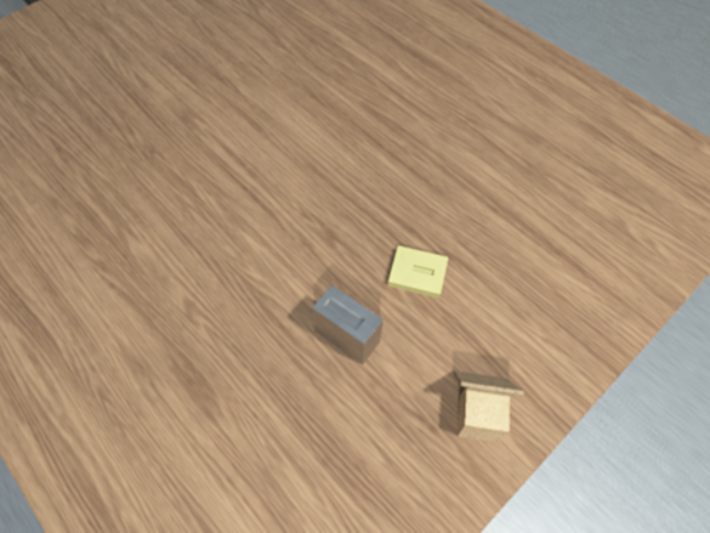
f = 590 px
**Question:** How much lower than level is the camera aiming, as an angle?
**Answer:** 60 deg

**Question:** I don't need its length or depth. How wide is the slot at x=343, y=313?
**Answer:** 1.6cm

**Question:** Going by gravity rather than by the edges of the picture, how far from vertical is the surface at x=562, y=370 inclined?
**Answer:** 90 deg

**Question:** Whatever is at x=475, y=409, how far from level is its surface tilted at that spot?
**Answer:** 0 deg

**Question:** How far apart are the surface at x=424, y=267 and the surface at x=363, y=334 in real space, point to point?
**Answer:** 14.2cm

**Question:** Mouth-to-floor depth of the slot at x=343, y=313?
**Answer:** 0.8cm

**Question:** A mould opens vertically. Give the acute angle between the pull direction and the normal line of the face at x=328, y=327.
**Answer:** 89 deg

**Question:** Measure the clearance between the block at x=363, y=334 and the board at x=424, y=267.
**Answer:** 6.5cm

